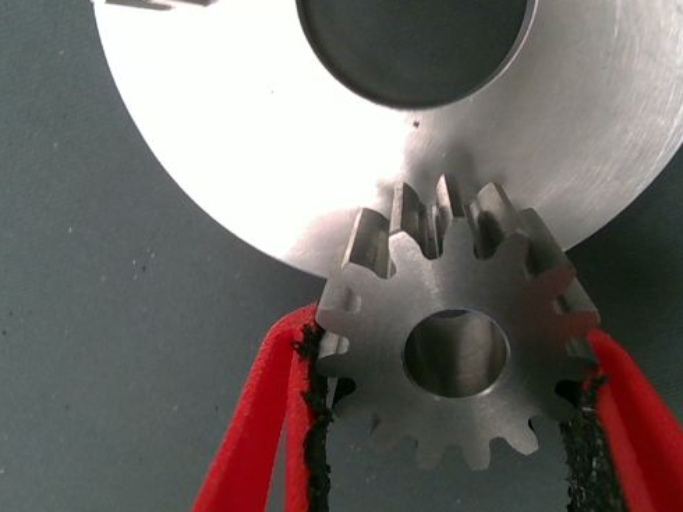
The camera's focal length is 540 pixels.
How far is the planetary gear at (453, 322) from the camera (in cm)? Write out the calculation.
True size: about 3.9 cm
Edge pixels: (338, 269), (577, 380)
Size in pixels = sqrt((577 - 338)^2 + (380 - 269)^2) = 264 px
Depth = focal length * true size / size in pixels = 540 * 3.9 / 264 = 8.0 cm
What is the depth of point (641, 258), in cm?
13.2
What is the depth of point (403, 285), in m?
0.08
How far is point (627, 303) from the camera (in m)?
0.14
